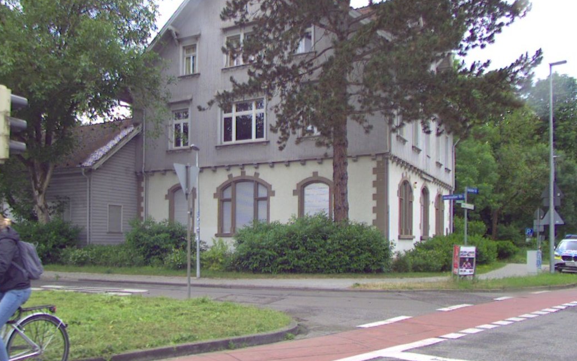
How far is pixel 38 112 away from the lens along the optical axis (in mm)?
22282

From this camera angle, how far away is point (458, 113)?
779 inches

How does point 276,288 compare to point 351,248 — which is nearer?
point 276,288

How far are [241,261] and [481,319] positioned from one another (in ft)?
36.5

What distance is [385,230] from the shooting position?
23.6 m

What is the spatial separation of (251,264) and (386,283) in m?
5.01

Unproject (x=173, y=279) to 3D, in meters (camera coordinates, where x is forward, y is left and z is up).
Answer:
(18.32, 3.86, -3.21)

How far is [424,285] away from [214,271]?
731 centimetres

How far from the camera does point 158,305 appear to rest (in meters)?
10.0

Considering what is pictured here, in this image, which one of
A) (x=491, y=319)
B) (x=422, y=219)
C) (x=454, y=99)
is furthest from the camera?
(x=422, y=219)

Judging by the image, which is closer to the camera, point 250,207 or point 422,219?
point 250,207

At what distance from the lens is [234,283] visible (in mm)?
17298

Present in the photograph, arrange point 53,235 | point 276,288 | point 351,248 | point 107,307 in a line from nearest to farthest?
point 107,307 < point 276,288 < point 351,248 < point 53,235

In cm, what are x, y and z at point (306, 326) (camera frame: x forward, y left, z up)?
(996, -32, -252)

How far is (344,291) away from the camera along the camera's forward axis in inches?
635

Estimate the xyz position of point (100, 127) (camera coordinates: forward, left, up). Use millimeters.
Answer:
(30452, 10586, 2928)

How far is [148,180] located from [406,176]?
12815mm

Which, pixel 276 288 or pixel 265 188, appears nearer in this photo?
pixel 276 288

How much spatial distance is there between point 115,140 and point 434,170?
57.2 feet

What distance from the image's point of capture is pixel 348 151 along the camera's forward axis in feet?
71.5

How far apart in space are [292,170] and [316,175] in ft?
3.85

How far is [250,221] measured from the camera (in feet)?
72.3

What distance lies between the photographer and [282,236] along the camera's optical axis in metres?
20.2
